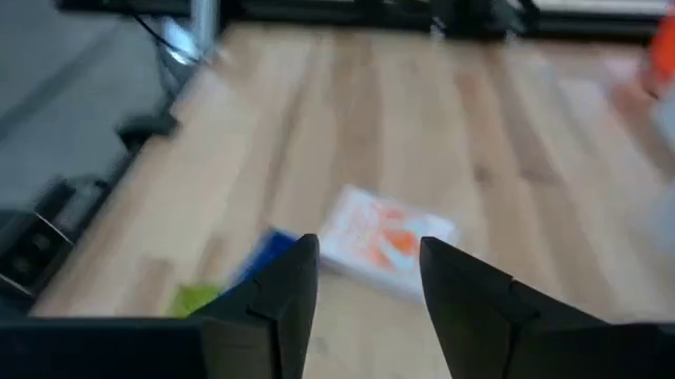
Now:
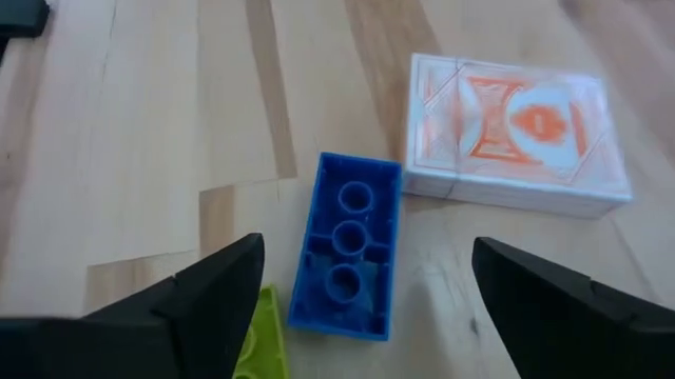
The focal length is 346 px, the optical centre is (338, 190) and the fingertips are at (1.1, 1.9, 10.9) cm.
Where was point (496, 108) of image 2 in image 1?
[377, 226]
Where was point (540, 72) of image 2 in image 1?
[417, 210]
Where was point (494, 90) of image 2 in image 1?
[380, 215]
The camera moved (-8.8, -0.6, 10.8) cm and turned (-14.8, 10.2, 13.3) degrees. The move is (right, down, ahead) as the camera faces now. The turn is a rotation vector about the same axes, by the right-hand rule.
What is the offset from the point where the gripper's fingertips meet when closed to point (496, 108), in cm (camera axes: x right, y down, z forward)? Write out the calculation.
In image 1: (377, 226)
Lens distortion: small
Corrected for the turn = (377, 226) rotated by (14.8, -10.2, -13.3) degrees = (312, 134)
Shift in x = 312 - 496 = -184 px
Pixels from centre = 312 - 338 = -26 px
Depth = (focal length × move right - pixels from centre × move ahead) / shift = (346 × (-8.8) - (-26) × 10.8) / (-184) = (-3044.8 - (-280.8)) / (-184) = -2764 / (-184) = 15.0 cm
Right of the camera = (x - centre x) × depth / focal length = (496 - 338) × 15.0 / 346 = 6.8 cm
Down from the camera = (y - centre y) × depth / focal length = (108 - 190) × 15.0 / 346 = -3.6 cm
Offset = (right, down, depth) - fingertips = (6.8, -3.6, 15.0) - (1.1, 1.9, 10.9) = (5.7, -5.5, 4.1) cm
Between the fingers? no
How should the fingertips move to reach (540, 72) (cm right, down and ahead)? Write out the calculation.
In image 1: (417, 210)
Lens distortion: small
Corrected for the turn = (417, 210) rotated by (14.8, -10.2, -13.3) degrees = (347, 109)
Shift in x = 347 - 540 = -193 px
Pixels from centre = 347 - 338 = 9 px
Depth = (focal length × move right - pixels from centre × move ahead) / shift = (346 × (-8.8) - 9 × 10.8) / (-193) = (-3044.8 - 97.2) / (-193) = -3142 / (-193) = 16.3 cm
Right of the camera ≈ 9.6 cm
Down from the camera ≈ -5.7 cm
Offset = (right, down, depth) - fingertips = (9.6, -5.7, 16.3) - (1.1, 1.9, 10.9) = (8.5, -7.6, 5.4) cm
Between the fingers? no
